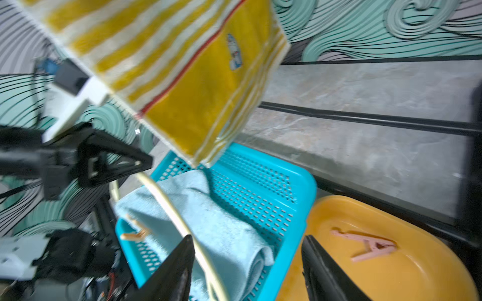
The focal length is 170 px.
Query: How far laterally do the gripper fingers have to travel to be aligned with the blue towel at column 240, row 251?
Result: 0.011 metres left.
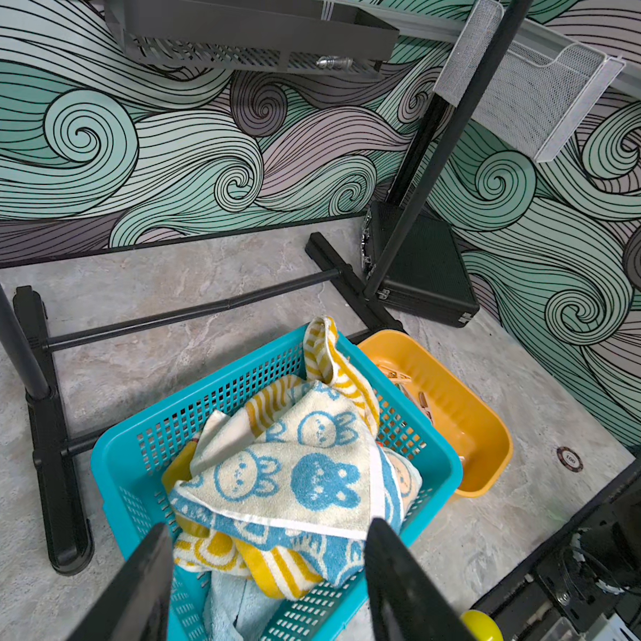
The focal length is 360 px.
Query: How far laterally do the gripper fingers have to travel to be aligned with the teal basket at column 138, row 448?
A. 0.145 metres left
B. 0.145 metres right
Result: A.
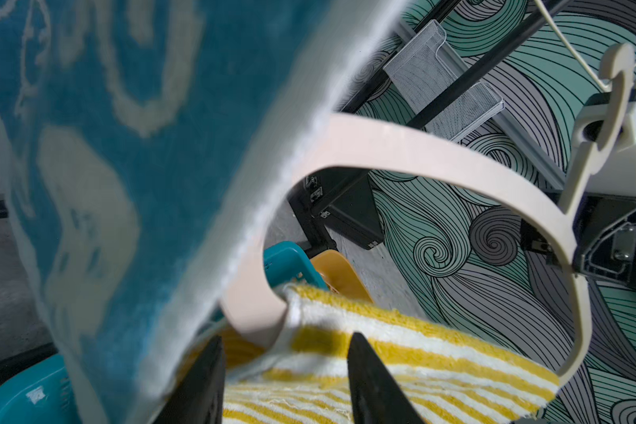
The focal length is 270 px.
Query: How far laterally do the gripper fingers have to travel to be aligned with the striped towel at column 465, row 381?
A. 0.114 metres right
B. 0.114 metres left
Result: A.
